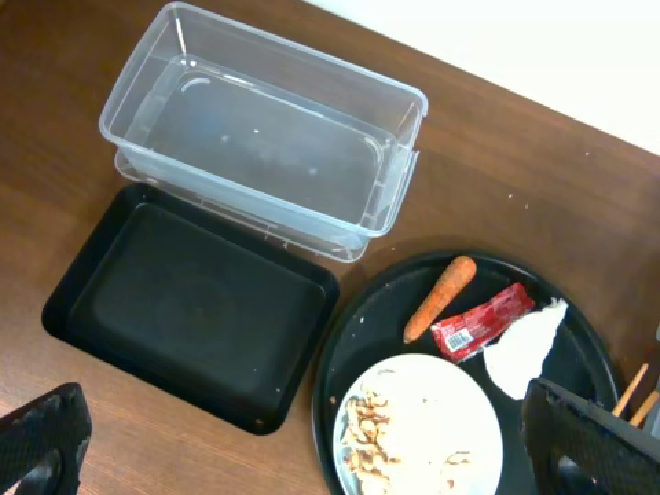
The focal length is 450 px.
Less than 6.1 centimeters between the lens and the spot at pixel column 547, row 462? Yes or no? no
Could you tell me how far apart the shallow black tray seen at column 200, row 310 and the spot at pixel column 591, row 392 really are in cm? Approximately 47.4 centimeters.
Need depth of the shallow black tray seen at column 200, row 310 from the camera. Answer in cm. Depth: 49.8 centimeters.
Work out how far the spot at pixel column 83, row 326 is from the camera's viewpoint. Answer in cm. Roughly 47.3 centimeters from the viewpoint.
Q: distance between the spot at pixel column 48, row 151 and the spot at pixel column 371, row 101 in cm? The distance is about 39.8 centimeters.
